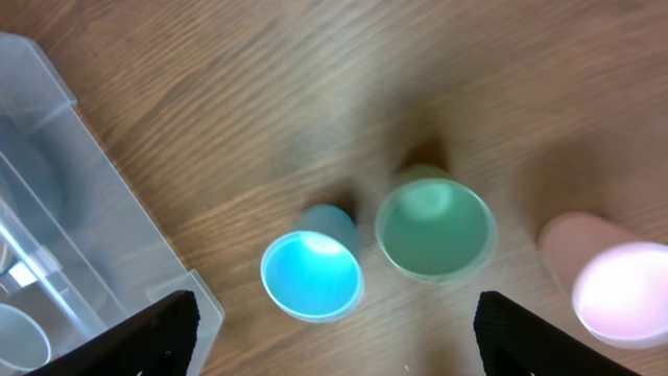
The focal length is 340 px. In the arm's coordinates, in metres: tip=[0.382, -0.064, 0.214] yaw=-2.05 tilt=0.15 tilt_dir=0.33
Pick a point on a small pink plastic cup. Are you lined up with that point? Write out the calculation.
Small pink plastic cup: pixel (616, 287)
Where the gripper would land: (358, 146)
Offset right in the picture: about 0.194 m
Offset up in the picture: about -0.085 m
Picture right, in the arm's axes = (cos(yaw), sin(yaw)) = (cos(-2.05), sin(-2.05)) = (-0.461, -0.887)
Picture up, in the arm's axes = (-sin(yaw), cos(yaw)) = (0.887, -0.461)
Move = offset right * picture right + offset up * picture up = 0.194 * (-0.461, -0.887) + (-0.085) * (0.887, -0.461) = (-0.165, -0.133) m
Goal = tip + move = (0.382, -0.064) + (-0.165, -0.133) = (0.217, -0.197) m
Length of the move = sqrt((-0.165)^2 + (-0.133)^2) = 0.212 m
Lined up (within 0.02 m)? 0.212 >= 0.02, so no
